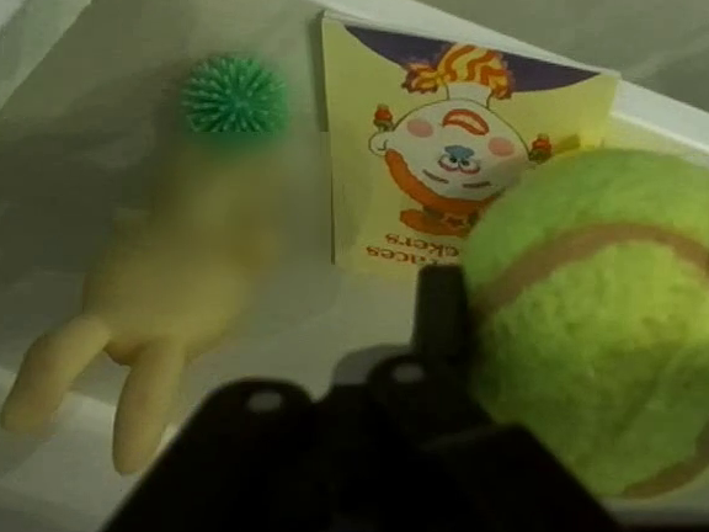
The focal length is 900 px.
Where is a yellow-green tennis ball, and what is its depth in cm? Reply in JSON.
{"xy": [623, 264], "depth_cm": 13.8}
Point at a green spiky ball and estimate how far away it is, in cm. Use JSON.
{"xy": [235, 91], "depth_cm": 31.5}
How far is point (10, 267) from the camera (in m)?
0.487
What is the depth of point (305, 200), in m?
0.384
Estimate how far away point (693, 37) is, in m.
0.606
